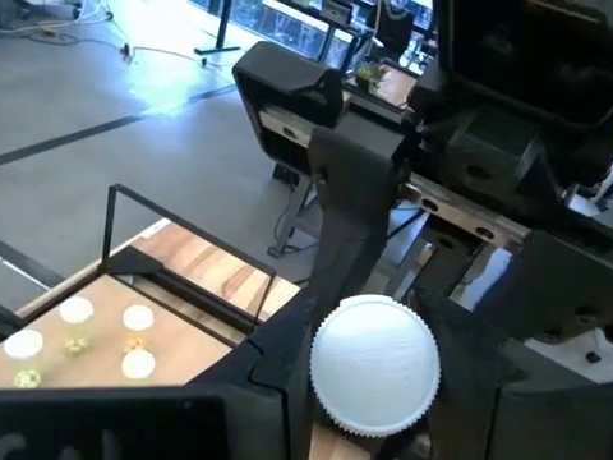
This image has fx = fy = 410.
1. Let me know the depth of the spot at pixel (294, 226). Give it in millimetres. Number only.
2082
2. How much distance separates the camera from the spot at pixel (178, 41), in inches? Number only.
156.2
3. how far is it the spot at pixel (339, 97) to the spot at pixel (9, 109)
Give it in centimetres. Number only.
279.9
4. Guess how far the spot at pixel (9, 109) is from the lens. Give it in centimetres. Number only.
232.6
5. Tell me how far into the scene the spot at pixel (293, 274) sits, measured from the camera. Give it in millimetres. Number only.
1962
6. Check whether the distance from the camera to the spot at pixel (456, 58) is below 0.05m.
no
